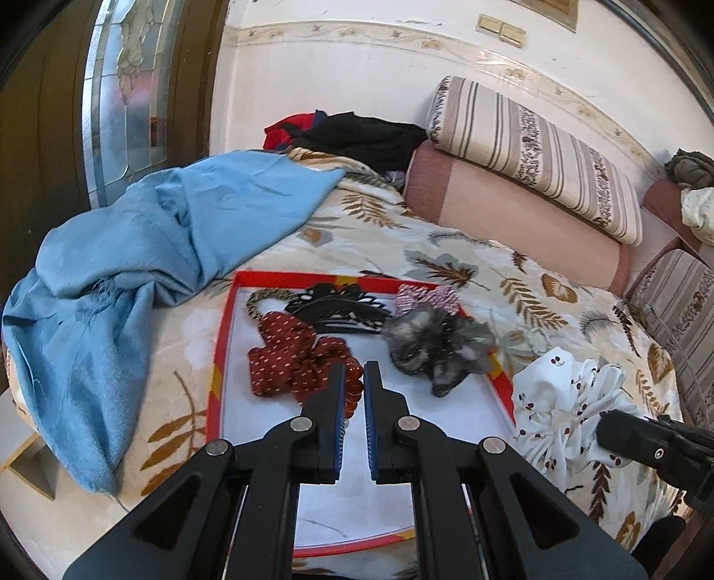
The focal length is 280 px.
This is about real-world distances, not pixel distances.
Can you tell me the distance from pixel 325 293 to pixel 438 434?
0.664ft

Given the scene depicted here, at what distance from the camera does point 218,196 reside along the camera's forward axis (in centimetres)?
42.3

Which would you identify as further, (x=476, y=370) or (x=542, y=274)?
(x=542, y=274)

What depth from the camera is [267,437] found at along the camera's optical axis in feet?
0.235

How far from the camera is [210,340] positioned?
231mm

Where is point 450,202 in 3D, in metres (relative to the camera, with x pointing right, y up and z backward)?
(0.242, 0.244, -0.635)

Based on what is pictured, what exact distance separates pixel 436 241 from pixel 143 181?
0.665 metres

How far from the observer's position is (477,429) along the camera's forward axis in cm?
21.5

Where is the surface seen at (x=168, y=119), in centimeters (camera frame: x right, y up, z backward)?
(-67.9, 65.1, -65.8)

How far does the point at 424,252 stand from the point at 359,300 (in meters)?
0.249

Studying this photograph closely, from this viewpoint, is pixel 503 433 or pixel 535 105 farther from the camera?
pixel 535 105

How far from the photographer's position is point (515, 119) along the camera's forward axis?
0.527 m

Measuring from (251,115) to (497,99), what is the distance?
3.006 feet

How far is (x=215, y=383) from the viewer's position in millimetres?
178

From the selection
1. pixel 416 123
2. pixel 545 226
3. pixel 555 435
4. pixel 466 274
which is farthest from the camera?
pixel 416 123

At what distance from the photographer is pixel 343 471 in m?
0.166

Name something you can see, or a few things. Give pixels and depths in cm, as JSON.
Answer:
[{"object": "blue cloth", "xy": [147, 276], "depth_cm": 21.4}, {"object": "red-rimmed tray", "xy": [218, 357], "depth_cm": 19.5}, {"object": "white cherry-print scrunchie", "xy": [566, 401], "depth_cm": 9.6}, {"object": "grey scrunchie", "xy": [437, 343], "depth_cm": 23.3}, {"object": "red dotted scrunchie", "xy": [285, 357], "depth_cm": 18.6}]

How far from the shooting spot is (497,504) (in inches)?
1.74
